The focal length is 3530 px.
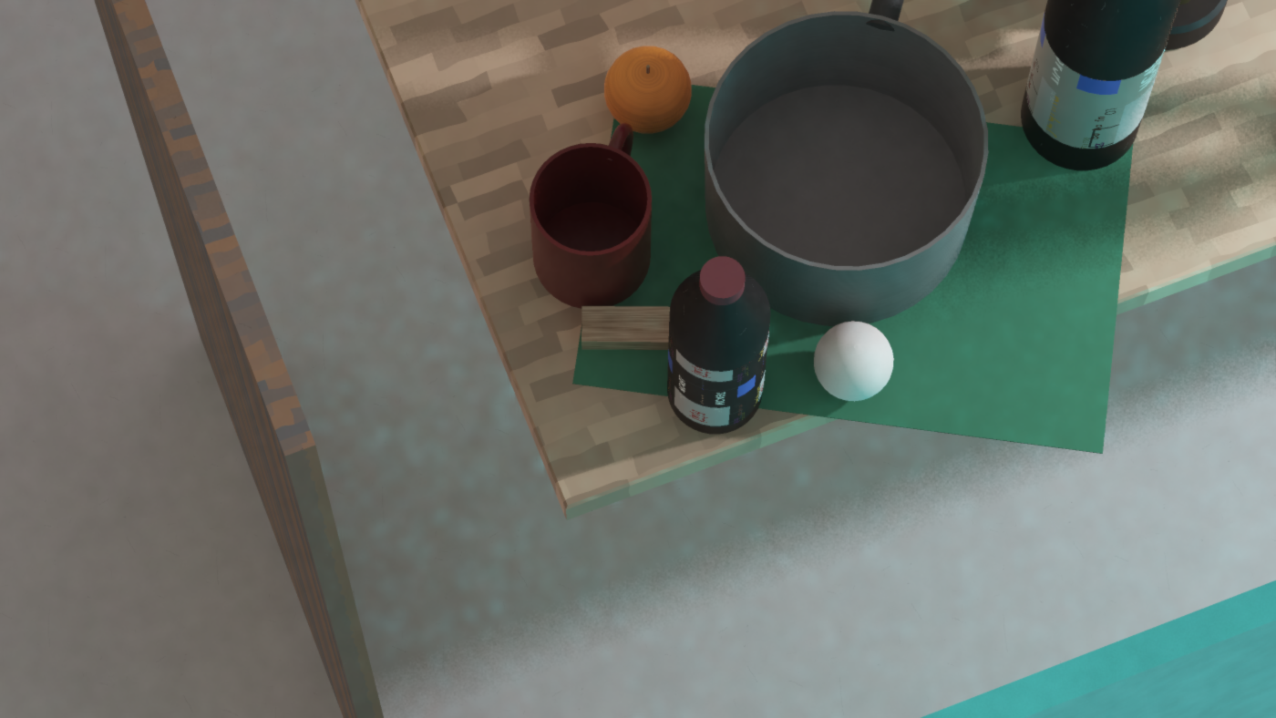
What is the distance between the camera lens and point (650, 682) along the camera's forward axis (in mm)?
3278

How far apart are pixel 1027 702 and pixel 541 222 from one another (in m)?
0.807

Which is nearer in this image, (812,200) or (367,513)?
(812,200)

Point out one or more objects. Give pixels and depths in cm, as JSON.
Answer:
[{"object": "ball", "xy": [853, 361], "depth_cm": 248.5}, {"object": "bottle", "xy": [717, 347], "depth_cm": 237.5}]

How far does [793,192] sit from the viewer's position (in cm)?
258.6

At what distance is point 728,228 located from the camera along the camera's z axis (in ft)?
8.166

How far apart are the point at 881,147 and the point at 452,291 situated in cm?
89.7

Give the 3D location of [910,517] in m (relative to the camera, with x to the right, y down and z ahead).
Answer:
(0.258, 0.150, 3.336)

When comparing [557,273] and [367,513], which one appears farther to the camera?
[367,513]

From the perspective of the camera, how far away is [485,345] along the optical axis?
3396mm

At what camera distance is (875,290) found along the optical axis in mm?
2488

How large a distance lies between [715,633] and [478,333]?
0.377m

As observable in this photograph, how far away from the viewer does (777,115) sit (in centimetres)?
260.8

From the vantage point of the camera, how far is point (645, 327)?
99.81 inches

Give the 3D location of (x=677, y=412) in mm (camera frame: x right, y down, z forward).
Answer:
(28, 38, 2519)

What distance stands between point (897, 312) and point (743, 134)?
17.9cm

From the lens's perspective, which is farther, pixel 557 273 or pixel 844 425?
pixel 844 425

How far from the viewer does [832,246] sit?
8.435 feet
